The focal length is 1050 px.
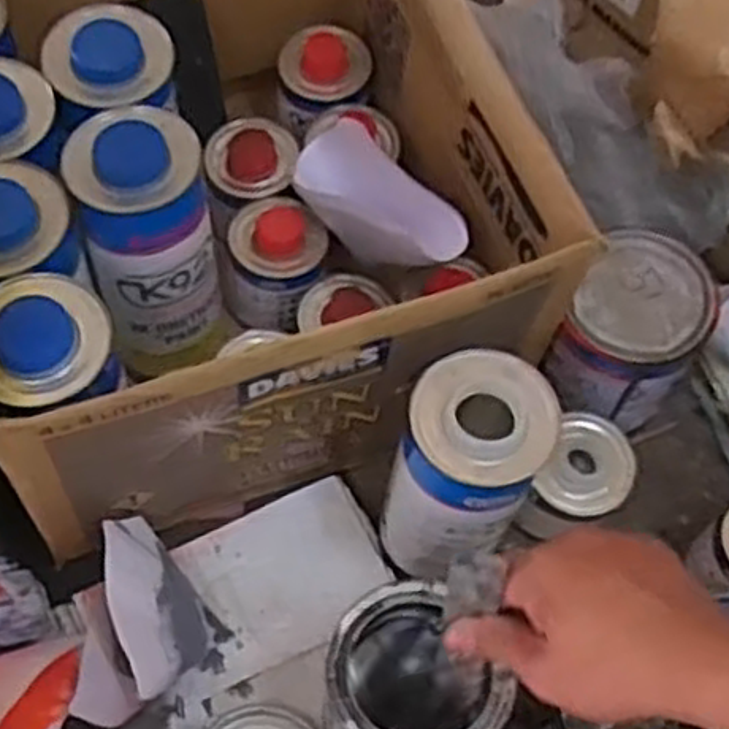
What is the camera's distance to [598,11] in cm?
80.4

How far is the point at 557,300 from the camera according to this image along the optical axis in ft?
2.147

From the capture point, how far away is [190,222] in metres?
0.658

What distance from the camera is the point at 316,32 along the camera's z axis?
33.61 inches

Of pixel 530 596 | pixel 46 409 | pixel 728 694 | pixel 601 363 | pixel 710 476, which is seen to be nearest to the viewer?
pixel 728 694

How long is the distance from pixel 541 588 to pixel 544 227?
28.9 centimetres

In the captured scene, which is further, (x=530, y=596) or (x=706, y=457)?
(x=706, y=457)

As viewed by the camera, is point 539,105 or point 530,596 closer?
point 530,596

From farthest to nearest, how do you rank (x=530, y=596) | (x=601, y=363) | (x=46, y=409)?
1. (x=601, y=363)
2. (x=46, y=409)
3. (x=530, y=596)

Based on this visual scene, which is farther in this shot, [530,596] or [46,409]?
[46,409]

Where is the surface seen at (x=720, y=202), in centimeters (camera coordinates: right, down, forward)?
(24.9, -11.2, 78.6)

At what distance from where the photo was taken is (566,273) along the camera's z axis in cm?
63.7

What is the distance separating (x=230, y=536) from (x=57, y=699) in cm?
16.4

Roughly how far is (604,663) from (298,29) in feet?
2.009

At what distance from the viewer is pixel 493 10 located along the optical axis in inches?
33.73

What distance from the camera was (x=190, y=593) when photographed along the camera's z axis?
686 millimetres

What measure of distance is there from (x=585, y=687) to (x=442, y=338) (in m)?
0.286

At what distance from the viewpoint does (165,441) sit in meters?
0.615

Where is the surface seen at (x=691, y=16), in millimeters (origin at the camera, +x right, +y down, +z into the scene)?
(203, -215, 709)

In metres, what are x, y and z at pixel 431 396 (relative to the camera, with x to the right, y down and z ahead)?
(0.037, 0.019, 0.590)

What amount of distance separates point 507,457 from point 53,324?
0.859ft

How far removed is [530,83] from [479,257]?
0.137 meters

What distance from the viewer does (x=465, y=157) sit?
0.762 meters
